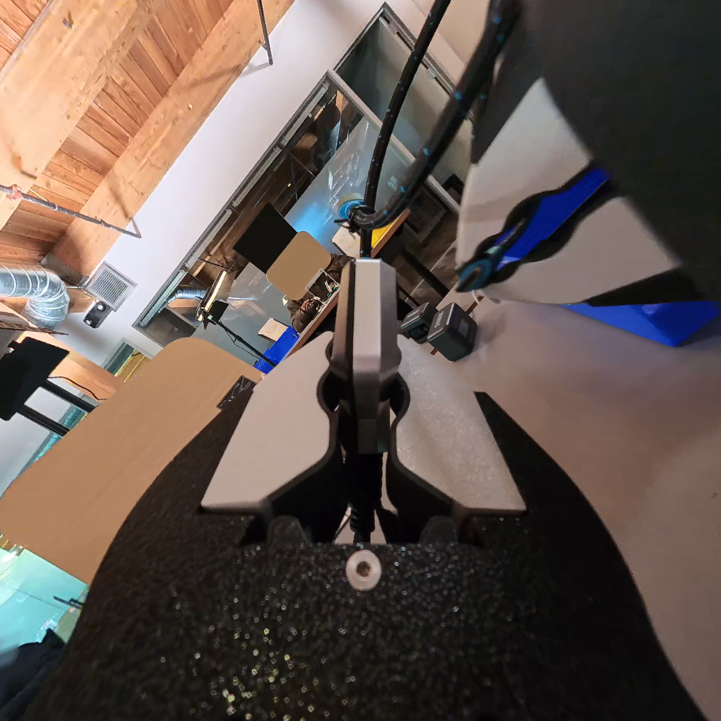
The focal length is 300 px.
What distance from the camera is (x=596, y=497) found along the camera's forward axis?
0.206 meters

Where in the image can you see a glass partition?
(322, 185)

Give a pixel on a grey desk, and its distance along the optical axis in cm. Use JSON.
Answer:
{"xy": [585, 409], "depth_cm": 25.4}

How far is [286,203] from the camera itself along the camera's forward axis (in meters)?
3.750

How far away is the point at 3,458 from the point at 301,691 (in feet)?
17.772

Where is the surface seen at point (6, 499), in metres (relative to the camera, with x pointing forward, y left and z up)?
(0.372, 0.435, -0.171)

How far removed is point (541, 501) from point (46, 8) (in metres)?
3.686

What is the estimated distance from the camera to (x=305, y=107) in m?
3.523

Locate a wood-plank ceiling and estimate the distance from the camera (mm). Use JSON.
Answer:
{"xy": [153, 63], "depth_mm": 2826}

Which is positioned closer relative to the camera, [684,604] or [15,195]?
[684,604]

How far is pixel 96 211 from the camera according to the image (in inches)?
129.21

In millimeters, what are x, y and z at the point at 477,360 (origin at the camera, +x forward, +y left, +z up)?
(431, -167, 0)

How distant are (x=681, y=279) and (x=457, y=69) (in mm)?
5060

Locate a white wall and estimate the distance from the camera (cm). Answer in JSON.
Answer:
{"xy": [175, 202], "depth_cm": 344.7}

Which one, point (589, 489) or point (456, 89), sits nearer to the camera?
point (456, 89)

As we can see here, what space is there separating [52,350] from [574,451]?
88.4 centimetres

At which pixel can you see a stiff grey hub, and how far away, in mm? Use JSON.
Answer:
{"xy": [367, 351], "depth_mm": 80}

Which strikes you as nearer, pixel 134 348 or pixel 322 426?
pixel 322 426

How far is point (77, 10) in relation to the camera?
2.017 meters

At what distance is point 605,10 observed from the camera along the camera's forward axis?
0.197 feet

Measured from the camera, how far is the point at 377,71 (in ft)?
13.541

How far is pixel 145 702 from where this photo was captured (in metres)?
0.037
